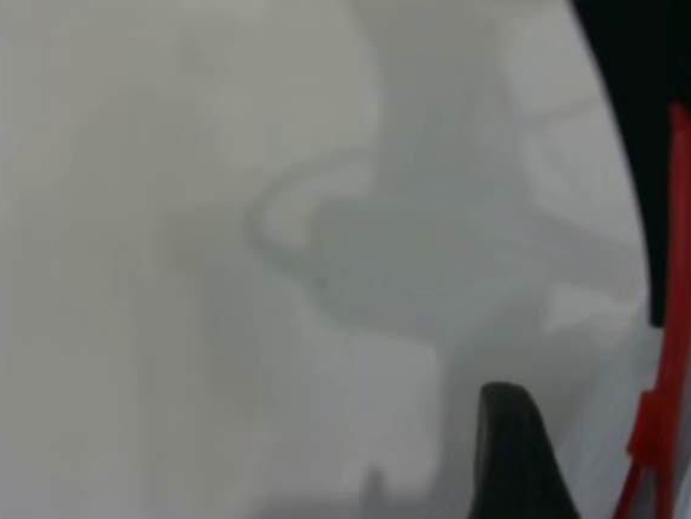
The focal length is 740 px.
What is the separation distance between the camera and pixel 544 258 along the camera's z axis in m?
0.306

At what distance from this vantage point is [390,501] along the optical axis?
0.938 feet

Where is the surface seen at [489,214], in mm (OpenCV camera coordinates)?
(61, -19, 310)

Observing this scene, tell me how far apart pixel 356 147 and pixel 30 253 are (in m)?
0.141

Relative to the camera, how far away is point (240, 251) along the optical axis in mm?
309

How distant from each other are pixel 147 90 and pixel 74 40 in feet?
0.129

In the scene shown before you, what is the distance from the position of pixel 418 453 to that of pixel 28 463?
151mm

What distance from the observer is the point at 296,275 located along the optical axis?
30.7cm

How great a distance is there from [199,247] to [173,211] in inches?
0.76

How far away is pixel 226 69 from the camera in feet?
1.077

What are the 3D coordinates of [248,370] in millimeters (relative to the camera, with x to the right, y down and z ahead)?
(-39, 45, 297)

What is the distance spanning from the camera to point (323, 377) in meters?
0.296

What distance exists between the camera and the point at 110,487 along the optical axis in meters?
0.287

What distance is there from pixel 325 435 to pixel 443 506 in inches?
2.10

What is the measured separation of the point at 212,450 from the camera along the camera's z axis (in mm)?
288

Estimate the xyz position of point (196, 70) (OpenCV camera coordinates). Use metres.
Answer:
(-0.065, -0.083, 0.328)

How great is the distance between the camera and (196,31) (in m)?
0.331

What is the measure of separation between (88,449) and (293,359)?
0.085 metres
